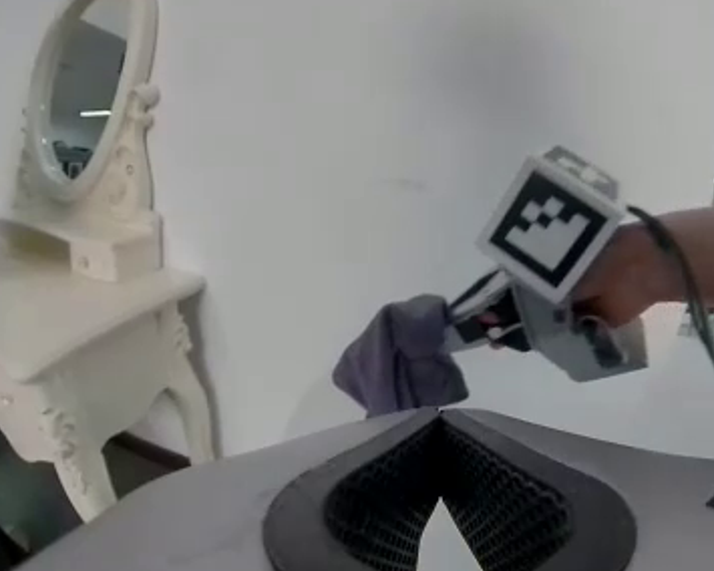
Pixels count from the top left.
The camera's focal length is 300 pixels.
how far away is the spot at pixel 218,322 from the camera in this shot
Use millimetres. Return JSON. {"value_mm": 739}
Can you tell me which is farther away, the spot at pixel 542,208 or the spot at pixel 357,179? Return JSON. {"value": "spot at pixel 357,179"}
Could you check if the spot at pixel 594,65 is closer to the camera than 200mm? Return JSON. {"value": false}
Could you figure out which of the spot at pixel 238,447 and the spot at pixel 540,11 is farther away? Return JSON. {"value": "spot at pixel 238,447"}
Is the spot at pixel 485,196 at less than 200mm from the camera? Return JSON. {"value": false}
